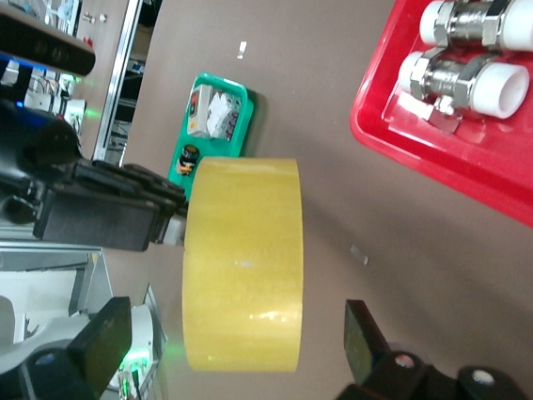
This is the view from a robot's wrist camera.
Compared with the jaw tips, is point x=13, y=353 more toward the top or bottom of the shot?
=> Point x=13, y=353 is closer to the bottom edge than the jaw tips.
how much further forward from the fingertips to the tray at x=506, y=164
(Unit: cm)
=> I'd say 15 centimeters.
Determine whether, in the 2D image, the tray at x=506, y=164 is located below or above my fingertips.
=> In the 2D image, the tray at x=506, y=164 is above the fingertips.
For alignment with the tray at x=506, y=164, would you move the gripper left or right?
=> It's right for the tray at x=506, y=164.
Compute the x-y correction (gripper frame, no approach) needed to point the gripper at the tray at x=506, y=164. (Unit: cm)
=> It's 22 centimeters right and 5 centimeters up.
